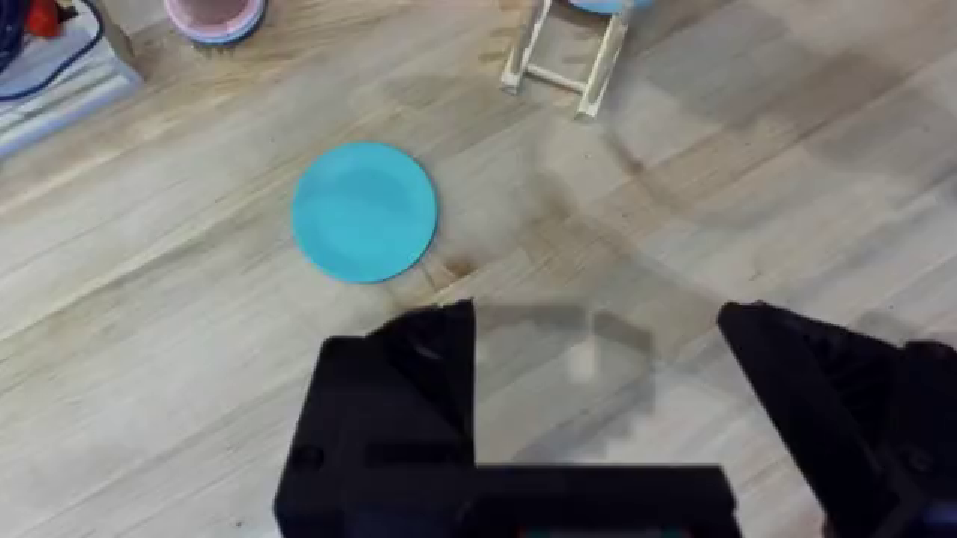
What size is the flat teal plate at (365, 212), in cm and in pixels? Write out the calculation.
Actual size ≈ 11.7 cm
Opposite edges: (292, 212), (438, 212)
Size in pixels = 438 − 292 = 146 px
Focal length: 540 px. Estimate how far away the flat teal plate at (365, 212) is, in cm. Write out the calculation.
Distance = focal length × actual size / size in pixels = 540 × 11.7 / 146 = 43.3 cm
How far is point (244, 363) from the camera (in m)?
0.421
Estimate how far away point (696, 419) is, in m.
0.426
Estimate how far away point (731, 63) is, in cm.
47.2
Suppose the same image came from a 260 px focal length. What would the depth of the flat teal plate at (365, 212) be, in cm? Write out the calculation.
Distance = focal length × actual size / size in pixels = 260 × 11.7 / 146 = 20.8 cm
